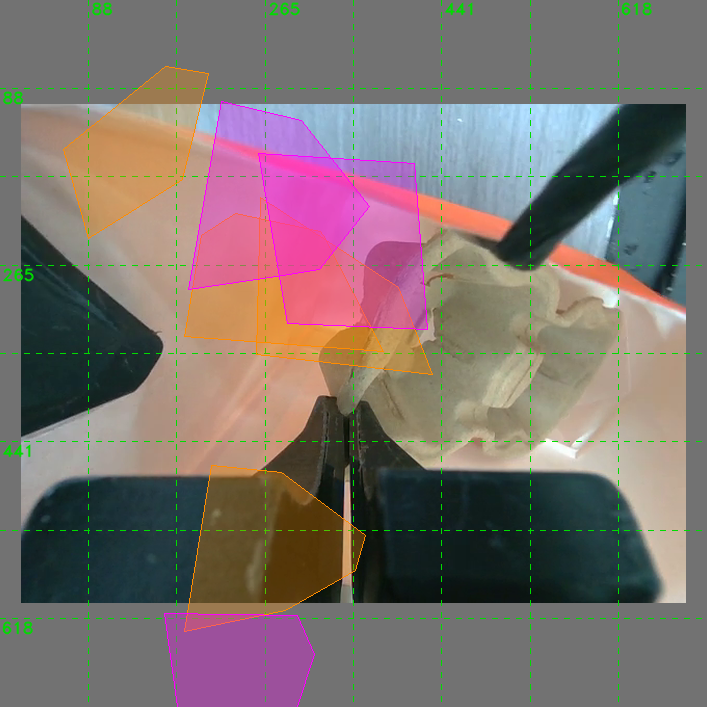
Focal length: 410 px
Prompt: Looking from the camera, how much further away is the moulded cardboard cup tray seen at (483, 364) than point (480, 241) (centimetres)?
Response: 5.7

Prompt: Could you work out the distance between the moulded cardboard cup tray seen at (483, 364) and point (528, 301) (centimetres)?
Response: 3.3

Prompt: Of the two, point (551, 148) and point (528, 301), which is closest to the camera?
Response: point (528, 301)

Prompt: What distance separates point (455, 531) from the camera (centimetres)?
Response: 3.1

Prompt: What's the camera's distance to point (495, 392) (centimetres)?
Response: 18.7

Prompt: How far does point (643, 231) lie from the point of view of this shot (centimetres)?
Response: 27.2

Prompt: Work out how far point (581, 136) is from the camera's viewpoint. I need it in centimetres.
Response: 26.1

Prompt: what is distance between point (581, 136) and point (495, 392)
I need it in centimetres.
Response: 19.4

